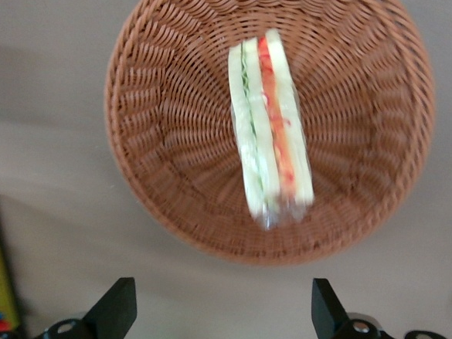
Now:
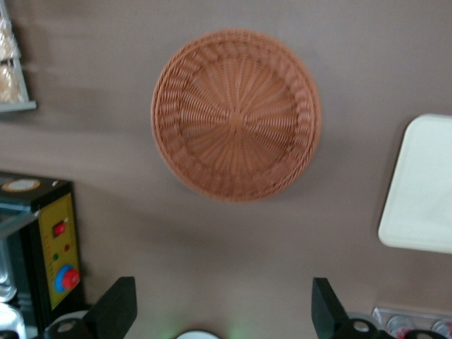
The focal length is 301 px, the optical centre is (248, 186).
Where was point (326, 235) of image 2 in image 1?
[378, 306]
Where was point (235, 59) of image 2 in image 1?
[272, 10]
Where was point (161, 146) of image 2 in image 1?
[126, 166]
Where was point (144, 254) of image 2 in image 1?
hidden
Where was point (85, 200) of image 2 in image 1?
[16, 221]
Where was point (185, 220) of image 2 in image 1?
[167, 264]
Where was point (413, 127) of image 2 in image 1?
out of view
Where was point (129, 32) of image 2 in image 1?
out of view
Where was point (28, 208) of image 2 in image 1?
out of view
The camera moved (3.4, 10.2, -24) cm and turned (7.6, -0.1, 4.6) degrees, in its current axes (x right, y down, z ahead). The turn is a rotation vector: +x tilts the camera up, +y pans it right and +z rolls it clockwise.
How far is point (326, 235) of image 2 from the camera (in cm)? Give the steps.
Same point in image 1: (378, 306)
Lens distortion: small
With the camera's turn undone = (378, 306) rotated by (-7.6, 0.1, -4.6) degrees = (398, 343)
Disparity in y = 343 - 235 = 108 px
Pixels from centre = 343 - 186 = 157 px
Depth = (focal length * move down - pixels from centre * move ahead) / disparity = (301 * 10.2 - 157 * (-24)) / 108 = (3070.2 - (-3768)) / 108 = 6838.2 / 108 = 63.3 cm
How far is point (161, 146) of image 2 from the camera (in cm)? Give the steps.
Same point in image 1: (126, 166)
Lens distortion: small
With the camera's turn undone = (126, 166) rotated by (-7.6, 0.1, -4.6) degrees = (127, 216)
Disparity in y = 216 - 146 = 70 px
Pixels from centre = 216 - 186 = 30 px
Depth = (focal length * move down - pixels from centre * move ahead) / disparity = (301 * 10.2 - 30 * (-24)) / 70 = (3070.2 - (-720)) / 70 = 3790.2 / 70 = 54.1 cm
